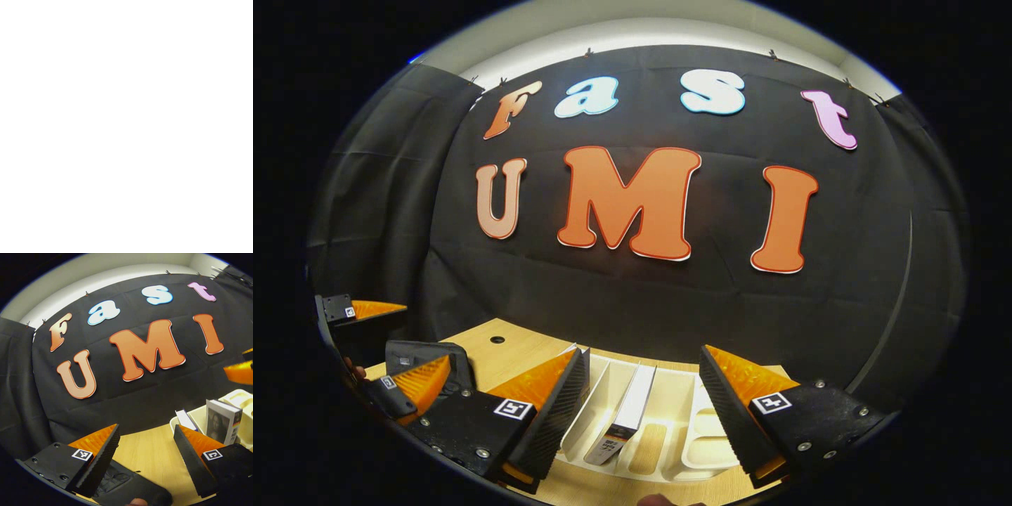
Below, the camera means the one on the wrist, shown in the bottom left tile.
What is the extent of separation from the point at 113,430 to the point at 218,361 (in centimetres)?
73.4

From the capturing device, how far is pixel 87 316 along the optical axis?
2.088 ft

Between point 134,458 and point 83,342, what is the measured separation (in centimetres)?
81.7

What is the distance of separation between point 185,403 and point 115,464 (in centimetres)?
57.6

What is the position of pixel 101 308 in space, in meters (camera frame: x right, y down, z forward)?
(-0.193, -0.535, 0.609)

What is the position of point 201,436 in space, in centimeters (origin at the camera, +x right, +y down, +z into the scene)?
(8.2, 7.4, 9.1)

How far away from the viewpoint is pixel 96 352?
2.143 ft

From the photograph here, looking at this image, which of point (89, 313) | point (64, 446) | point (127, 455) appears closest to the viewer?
point (64, 446)

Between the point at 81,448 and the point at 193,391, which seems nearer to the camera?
the point at 81,448

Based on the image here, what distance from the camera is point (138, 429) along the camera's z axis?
70.3cm

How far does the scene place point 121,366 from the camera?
0.636 m

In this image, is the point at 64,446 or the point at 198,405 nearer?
the point at 64,446

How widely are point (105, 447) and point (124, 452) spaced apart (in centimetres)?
59.0

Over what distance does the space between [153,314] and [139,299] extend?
169 millimetres

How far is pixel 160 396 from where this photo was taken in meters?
0.646

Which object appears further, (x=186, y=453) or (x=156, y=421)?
(x=156, y=421)

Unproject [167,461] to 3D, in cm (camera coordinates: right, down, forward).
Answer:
(15.6, 39.8, 33.4)

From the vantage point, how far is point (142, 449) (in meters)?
0.496

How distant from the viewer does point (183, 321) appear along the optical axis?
541 mm

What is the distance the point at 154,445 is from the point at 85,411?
521 millimetres

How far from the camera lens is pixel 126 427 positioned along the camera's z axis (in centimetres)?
71.7

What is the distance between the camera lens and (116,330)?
0.611 meters

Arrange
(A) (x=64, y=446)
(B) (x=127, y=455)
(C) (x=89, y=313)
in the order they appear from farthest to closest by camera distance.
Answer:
(C) (x=89, y=313)
(B) (x=127, y=455)
(A) (x=64, y=446)
